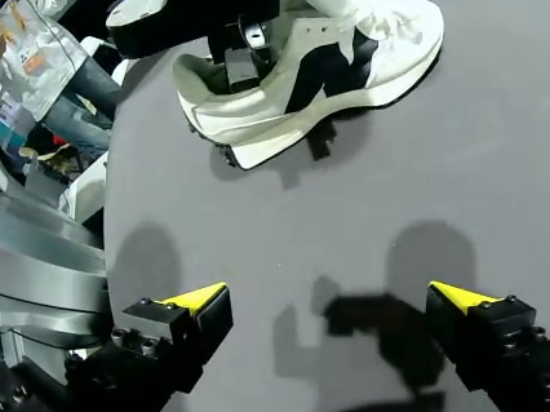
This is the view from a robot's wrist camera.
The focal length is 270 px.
1. Say the depth of the shoe seen at (336, 53). Measure in inches. Answer in a sentence.
The z-distance from the camera to the shoe seen at (336, 53) is 7.8 inches.
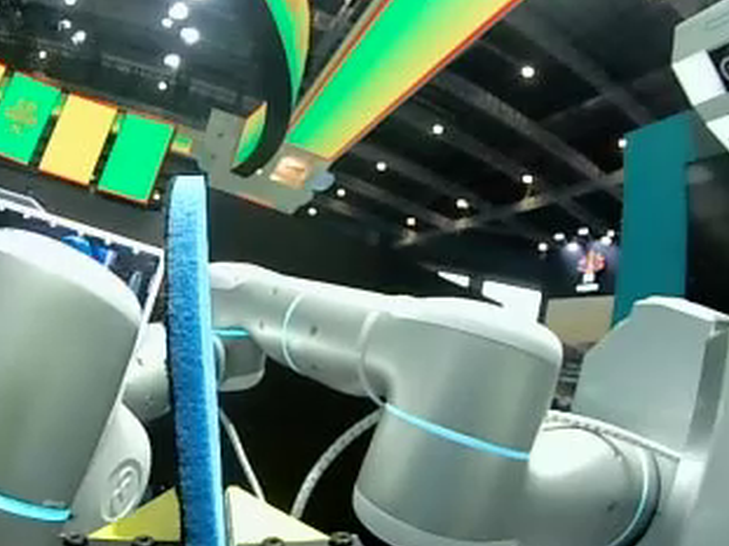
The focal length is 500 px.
2. Say the depth of the point at (289, 24). Measure in inches. Answer in a sentence.
The z-distance from the camera to the point at (289, 24) is 188.1 inches.
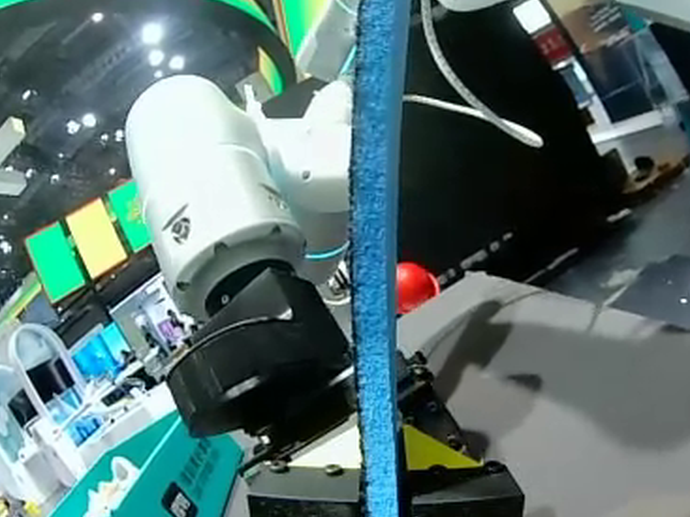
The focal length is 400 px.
3. Say the depth of the insole seen at (380, 209). Measure in inches. Answer in a sentence.
The z-distance from the camera to the insole seen at (380, 209) is 2.7 inches.
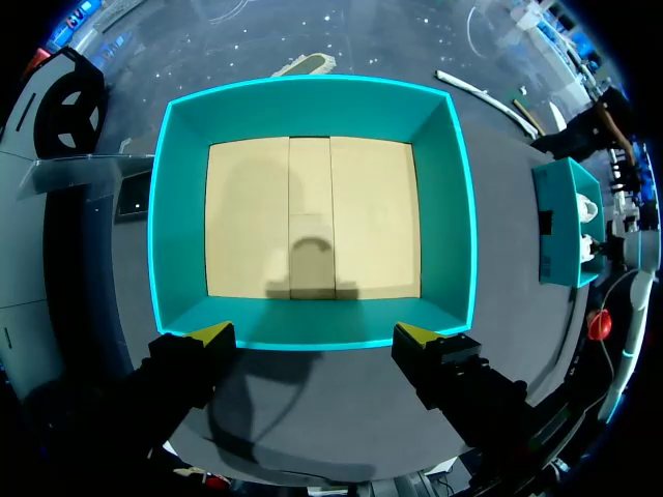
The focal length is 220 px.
4. Say the depth of the bare cardboard floor seen at (312, 217). Measure in inches. Answer in a sentence.
The z-distance from the camera to the bare cardboard floor seen at (312, 217) is 13.0 inches.
